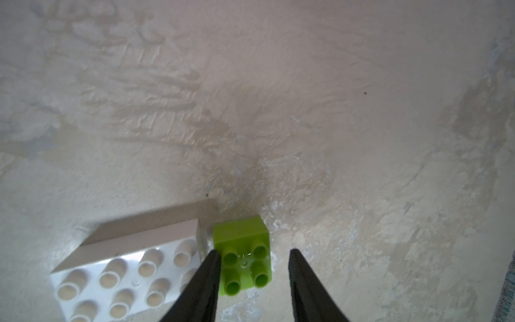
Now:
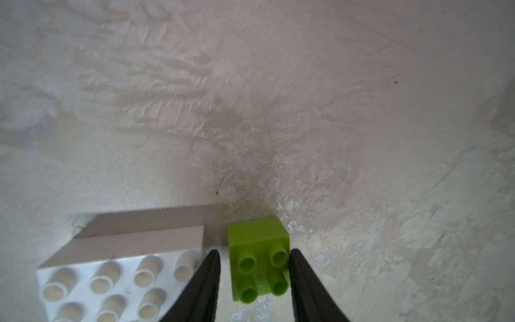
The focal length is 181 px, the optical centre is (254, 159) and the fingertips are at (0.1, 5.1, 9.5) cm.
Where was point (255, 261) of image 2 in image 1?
[237, 255]
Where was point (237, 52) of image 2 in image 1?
[223, 69]
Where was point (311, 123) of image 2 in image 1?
[291, 130]
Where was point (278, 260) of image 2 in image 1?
[259, 254]
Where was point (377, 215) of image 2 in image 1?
[355, 213]
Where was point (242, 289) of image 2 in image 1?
[227, 283]
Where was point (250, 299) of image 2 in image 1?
[234, 292]
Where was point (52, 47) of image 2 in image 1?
[57, 68]
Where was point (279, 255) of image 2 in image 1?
[260, 249]
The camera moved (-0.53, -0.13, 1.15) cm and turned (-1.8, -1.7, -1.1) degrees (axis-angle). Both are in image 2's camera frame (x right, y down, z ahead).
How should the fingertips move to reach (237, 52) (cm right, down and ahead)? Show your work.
Match in image 1: (223, 69)
Lens distortion: small
Without the rotation = (223, 69) rotated by (1.8, 1.7, 1.1) degrees = (230, 62)
Parallax in y = 62 − 52 = 10 px
Pixels from centre = 62 − 159 = -97 px
Depth = (focal length × move down − pixels from centre × move ahead) / parallax = (181 × (-0.13) − (-97) × 1.15) / 10 = (-23.53 − (-111.55)) / 10 = 88.02 / 10 = 8.8 cm
Right of the camera ≈ -0.9 cm
Down from the camera ≈ -4.9 cm
Offset = (right, down, depth) − fingertips = (-0.9, -4.9, 8.8) − (0.1, 5.1, 9.5) = (-1.0, -10.0, -0.7) cm
Between the fingers? no
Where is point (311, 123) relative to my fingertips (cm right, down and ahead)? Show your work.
Match in image 1: (291, 130)
Lens distortion: small
Without the rotation = (291, 130) rotated by (1.8, 1.7, 1.1) degrees = (297, 125)
Parallax in x = 297 − 311 = -14 px
Pixels from centre = 297 − 254 = 43 px
Depth = (focal length × move right − pixels from centre × move ahead) / parallax = (181 × (-0.53) − 43 × 1.15) / (-14) = (-95.93 − 49.45) / (-14) = -145.38 / (-14) = 10.4 cm
Right of the camera ≈ 3.3 cm
Down from the camera ≈ -1.9 cm
Offset = (right, down, depth) − fingertips = (3.3, -1.9, 10.4) − (0.1, 5.1, 9.5) = (3.2, -7.0, 0.9) cm
Between the fingers? no
